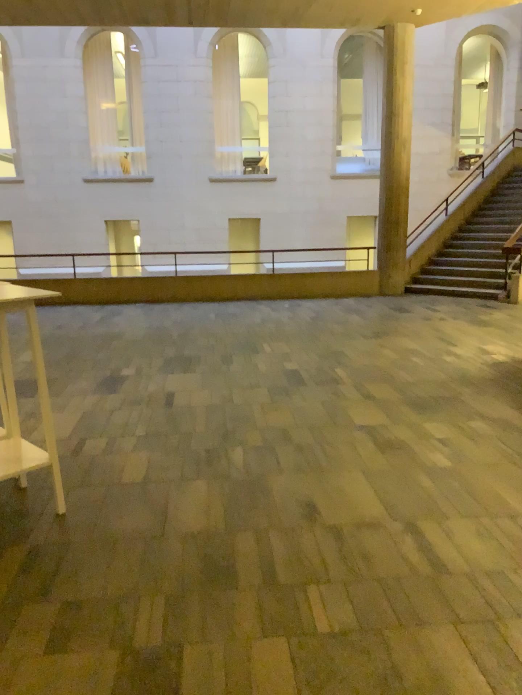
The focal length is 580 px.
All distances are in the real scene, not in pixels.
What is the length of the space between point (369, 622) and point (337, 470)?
1346 millimetres

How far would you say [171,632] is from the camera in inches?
85.9

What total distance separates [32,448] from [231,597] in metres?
1.45

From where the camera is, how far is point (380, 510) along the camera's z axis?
3053 millimetres

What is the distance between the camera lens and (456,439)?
13.0 feet

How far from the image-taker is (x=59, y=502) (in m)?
3.03

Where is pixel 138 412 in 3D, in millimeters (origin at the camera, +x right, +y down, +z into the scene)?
(-949, 571, 4555)

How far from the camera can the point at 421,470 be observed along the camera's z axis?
352 centimetres

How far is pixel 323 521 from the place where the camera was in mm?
2959

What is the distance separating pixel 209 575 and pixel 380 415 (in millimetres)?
2263

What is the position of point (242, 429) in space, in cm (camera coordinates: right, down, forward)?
(-13, 65, 422)

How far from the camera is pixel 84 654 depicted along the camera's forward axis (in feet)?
6.81

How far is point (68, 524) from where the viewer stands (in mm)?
2955

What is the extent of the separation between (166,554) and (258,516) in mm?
547

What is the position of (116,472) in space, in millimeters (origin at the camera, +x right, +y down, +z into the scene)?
(-869, 807, 3535)

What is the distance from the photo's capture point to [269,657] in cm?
206

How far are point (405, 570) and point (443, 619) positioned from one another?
322 mm
